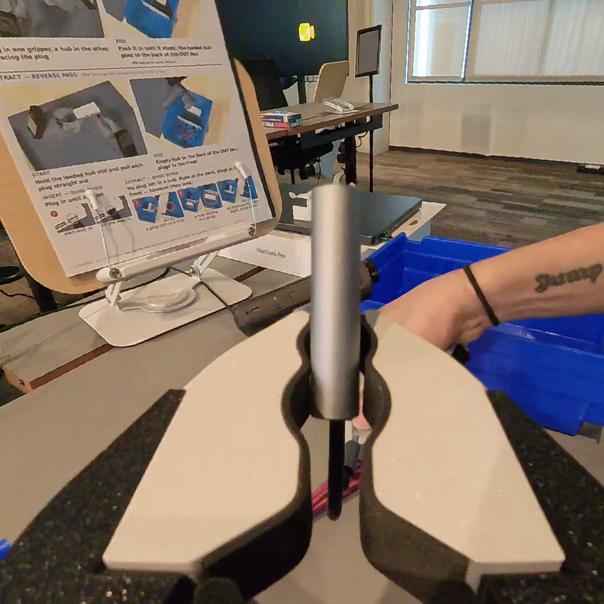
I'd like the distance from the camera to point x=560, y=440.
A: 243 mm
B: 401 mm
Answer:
B
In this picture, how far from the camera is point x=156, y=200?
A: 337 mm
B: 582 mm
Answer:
B
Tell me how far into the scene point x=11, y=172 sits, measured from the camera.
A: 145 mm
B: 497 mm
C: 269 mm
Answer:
B
